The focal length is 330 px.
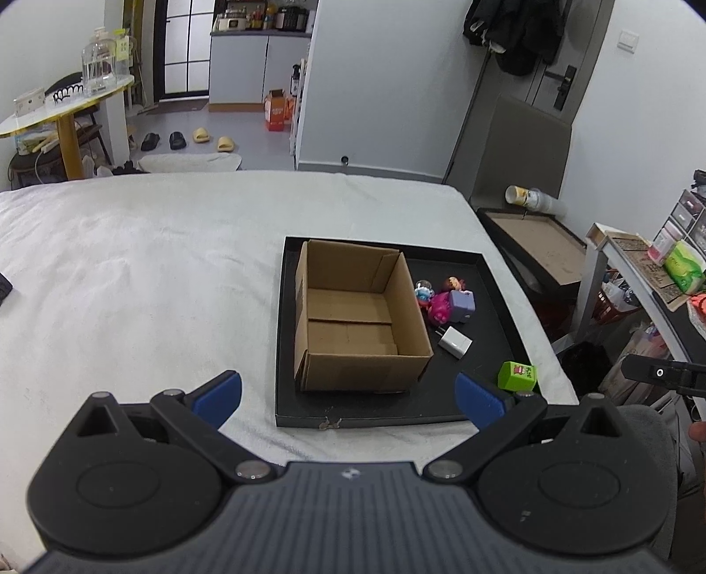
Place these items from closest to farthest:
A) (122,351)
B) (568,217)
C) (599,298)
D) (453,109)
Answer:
(122,351)
(599,298)
(568,217)
(453,109)

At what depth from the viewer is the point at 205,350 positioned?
39.4cm

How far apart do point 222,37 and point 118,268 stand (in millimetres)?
2288

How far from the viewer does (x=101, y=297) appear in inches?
16.28

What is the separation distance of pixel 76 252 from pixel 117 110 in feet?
4.298

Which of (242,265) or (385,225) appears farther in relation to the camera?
(385,225)

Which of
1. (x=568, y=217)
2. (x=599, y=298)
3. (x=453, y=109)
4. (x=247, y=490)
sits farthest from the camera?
(x=453, y=109)

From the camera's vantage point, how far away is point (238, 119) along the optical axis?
2.054 metres

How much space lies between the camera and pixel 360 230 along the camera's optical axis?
0.640 m

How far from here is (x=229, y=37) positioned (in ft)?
5.667

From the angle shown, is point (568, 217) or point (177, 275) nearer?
point (177, 275)

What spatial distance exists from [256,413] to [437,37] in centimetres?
164.6

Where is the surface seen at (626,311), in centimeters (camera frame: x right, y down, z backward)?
(64.2, 3.7, -56.1)

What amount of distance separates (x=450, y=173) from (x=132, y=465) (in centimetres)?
189.8

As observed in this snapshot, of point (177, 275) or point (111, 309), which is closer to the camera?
point (111, 309)

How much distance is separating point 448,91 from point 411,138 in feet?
1.084

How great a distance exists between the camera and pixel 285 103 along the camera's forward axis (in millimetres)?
1836

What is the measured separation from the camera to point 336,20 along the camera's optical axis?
3.554ft

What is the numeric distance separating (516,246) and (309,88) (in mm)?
1215

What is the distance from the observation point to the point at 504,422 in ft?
0.247

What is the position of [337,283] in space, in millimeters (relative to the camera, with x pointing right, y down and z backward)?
(-18, -18, -480)

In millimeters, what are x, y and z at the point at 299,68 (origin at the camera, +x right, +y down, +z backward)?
(-264, -1202, -1429)

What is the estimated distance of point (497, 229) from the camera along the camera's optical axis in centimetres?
74.6
